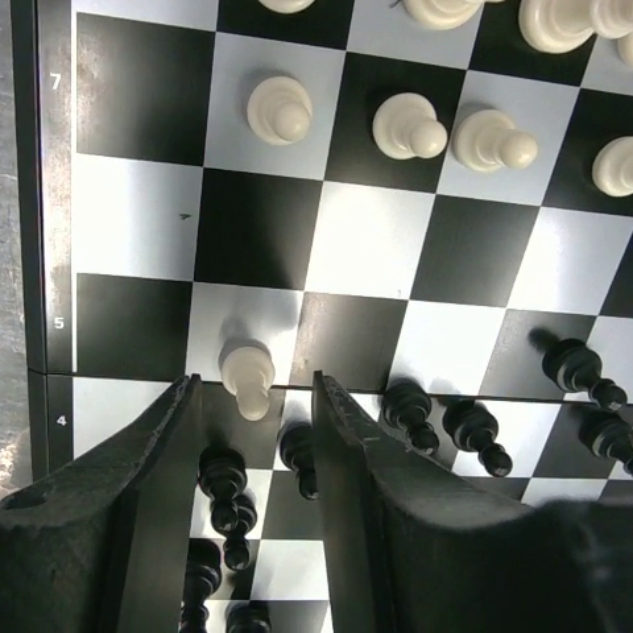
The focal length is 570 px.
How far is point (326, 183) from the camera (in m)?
0.151
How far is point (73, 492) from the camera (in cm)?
7.6
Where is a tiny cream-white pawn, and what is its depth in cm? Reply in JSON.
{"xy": [628, 172], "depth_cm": 14.9}
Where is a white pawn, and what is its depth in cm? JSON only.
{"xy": [410, 135], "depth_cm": 13.0}
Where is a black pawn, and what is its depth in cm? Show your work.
Position in the image: (468, 421)
Edges: (448, 407), (512, 464)
Span in the image = sqrt((512 - 448)^2 + (464 - 407)^2) = 86 px
Physical span ≈ 2.6 cm
Distance = focal length * physical span / span in the image = 570 * 2.6 / 86 = 17.2 cm
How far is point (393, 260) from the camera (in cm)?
16.2
